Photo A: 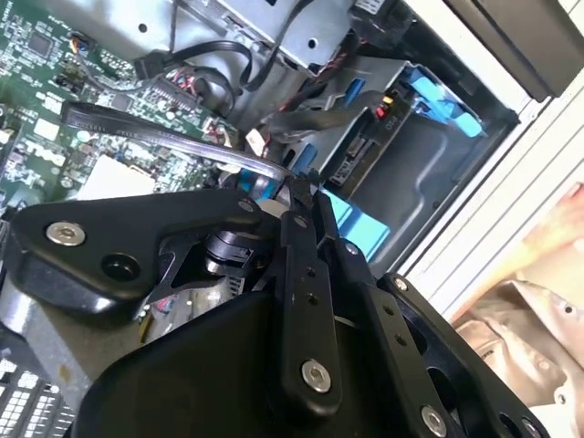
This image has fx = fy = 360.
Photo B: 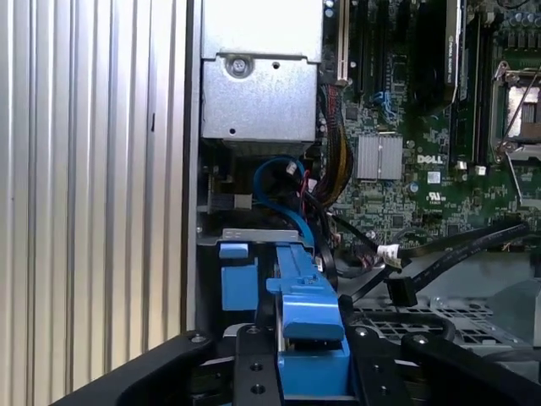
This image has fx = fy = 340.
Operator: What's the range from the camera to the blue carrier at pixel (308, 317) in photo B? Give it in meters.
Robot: I'd estimate 0.105 m.
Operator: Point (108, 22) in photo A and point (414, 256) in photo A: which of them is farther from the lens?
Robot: Point (108, 22) in photo A is farther.
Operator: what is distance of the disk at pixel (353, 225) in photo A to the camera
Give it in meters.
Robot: The camera is 0.202 m from the disk at pixel (353, 225) in photo A.
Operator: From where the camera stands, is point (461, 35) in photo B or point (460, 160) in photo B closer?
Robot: Point (461, 35) in photo B is closer.
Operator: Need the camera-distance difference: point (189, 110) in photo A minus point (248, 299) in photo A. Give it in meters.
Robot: Point (189, 110) in photo A is farther by 0.195 m.
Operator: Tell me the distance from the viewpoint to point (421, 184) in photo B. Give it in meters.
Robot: Point (421, 184) in photo B sits about 0.334 m away.
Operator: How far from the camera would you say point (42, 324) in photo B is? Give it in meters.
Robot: Roughly 0.347 m from the viewpoint.
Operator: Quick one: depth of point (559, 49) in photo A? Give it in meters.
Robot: Its depth is about 0.166 m.
